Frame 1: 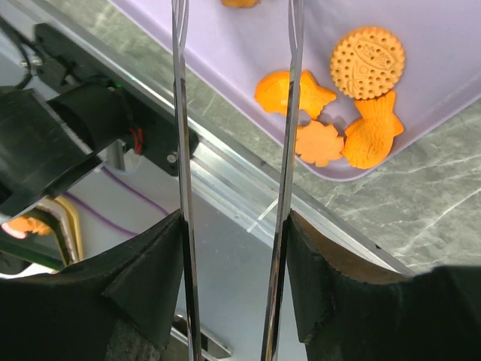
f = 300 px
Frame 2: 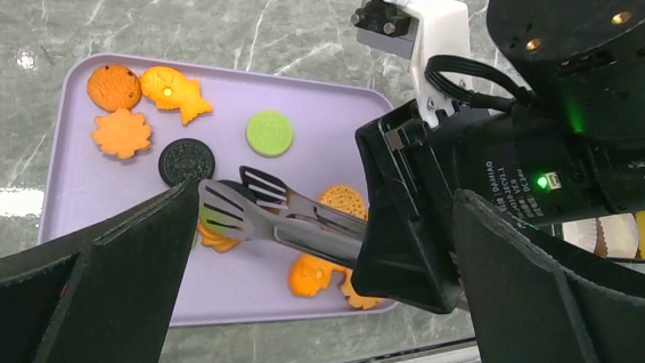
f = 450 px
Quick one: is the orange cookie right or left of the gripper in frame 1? right
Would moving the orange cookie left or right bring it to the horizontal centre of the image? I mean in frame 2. right
